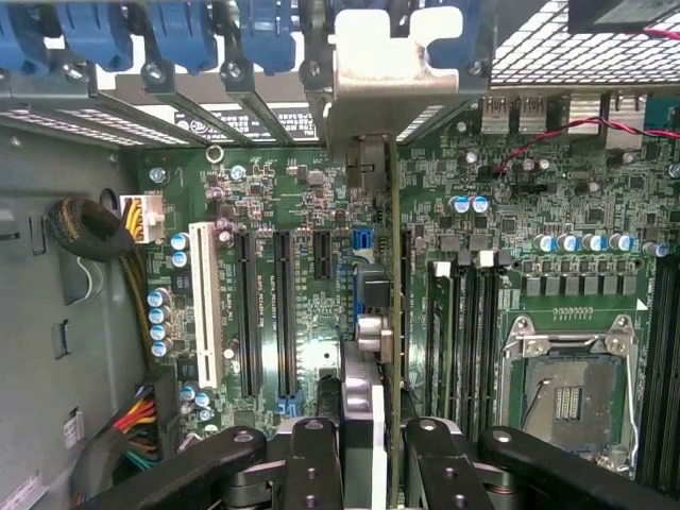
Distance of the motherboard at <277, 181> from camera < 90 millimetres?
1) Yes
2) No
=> 2
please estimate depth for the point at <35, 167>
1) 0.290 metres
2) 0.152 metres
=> 2
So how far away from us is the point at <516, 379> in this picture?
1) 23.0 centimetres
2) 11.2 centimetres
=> 1
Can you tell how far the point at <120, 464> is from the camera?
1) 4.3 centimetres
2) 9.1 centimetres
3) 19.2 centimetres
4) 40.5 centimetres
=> 3
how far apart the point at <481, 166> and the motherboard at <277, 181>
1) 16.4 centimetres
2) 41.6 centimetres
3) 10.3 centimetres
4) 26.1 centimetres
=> 3
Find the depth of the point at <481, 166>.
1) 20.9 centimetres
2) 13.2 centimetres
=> 1
